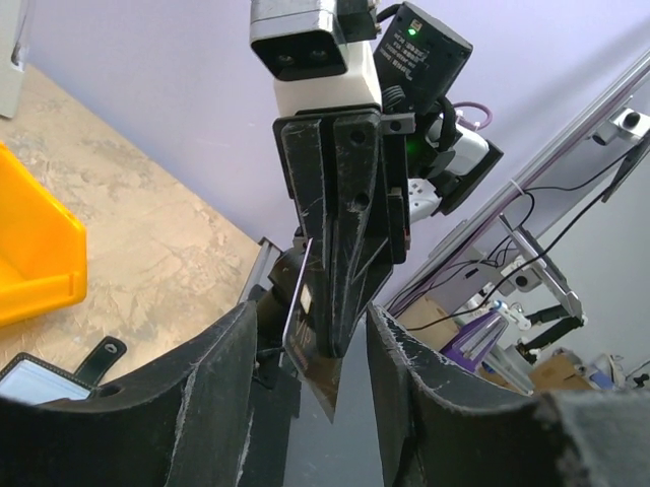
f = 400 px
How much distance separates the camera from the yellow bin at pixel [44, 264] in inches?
Estimated at 13.7 in.
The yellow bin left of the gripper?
yes
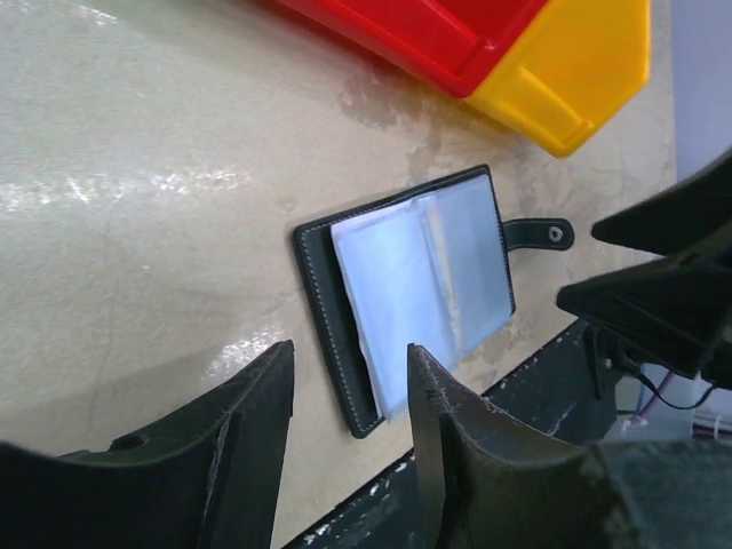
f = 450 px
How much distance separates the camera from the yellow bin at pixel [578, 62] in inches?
Estimated at 11.5 in.
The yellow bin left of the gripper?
no
